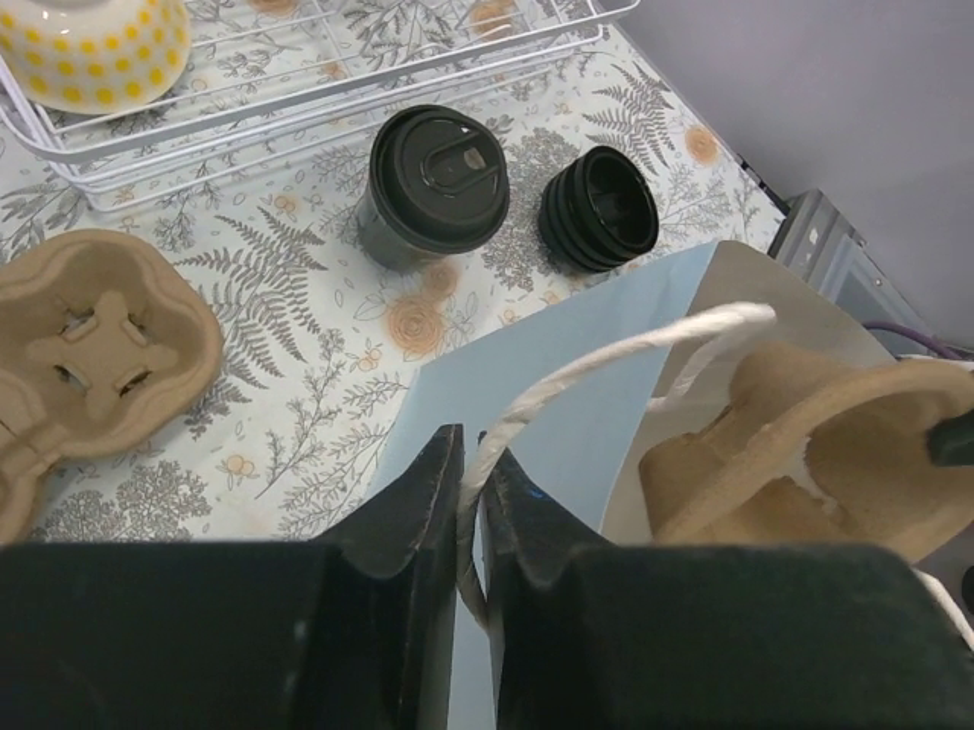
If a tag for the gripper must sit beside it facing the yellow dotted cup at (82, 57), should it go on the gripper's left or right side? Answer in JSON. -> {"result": "left"}
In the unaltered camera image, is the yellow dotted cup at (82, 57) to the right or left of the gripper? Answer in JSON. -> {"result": "left"}
